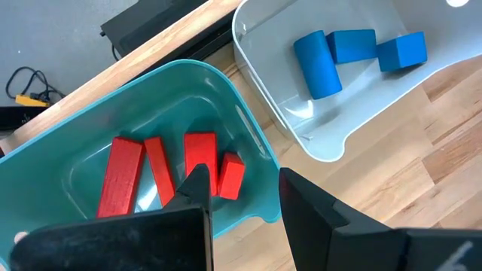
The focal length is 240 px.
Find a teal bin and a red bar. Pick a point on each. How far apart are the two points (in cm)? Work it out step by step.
Teal bin: at (183, 98), depth ≈ 24.5 cm
Red bar: at (126, 156), depth ≈ 23.2 cm
Offset in the image plane ≈ 7.7 cm
Depth offset = 24.5 - 23.2 = 1.3 cm
Straight-line distance = √(offset in the image plane² + depth offset²) = √(7.7² + 1.3²) = 7.8 cm
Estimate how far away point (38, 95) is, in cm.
99.9
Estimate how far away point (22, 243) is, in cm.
3.6
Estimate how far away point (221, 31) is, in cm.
23.1
